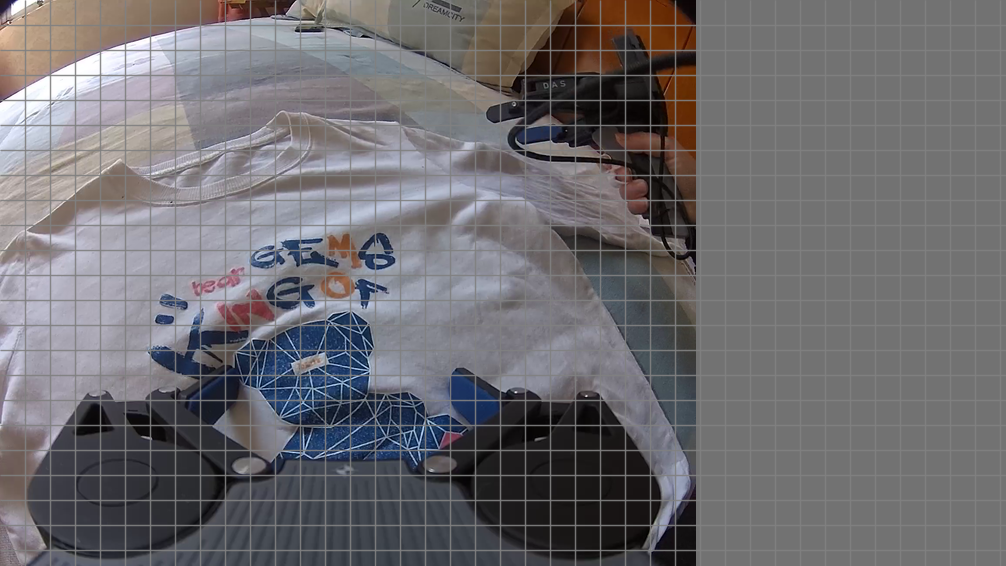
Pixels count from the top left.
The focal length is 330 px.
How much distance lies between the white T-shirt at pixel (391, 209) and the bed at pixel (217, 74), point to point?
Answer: Around 37.4 centimeters.
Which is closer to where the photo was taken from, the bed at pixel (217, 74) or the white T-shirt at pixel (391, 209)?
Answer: The white T-shirt.
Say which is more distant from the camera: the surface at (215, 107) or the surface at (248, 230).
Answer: The surface at (215, 107).
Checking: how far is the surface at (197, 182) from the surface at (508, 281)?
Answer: Around 23.3 centimeters.
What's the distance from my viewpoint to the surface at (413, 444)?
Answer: Around 13.3 centimeters.
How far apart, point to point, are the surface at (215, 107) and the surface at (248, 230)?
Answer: Around 21.0 centimeters.
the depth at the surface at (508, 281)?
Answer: Around 19.7 centimeters.
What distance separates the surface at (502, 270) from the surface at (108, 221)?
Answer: Around 28.1 centimeters.
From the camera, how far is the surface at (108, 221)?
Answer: Around 18.5 centimeters.
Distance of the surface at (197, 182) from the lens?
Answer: Around 21.6 centimeters.
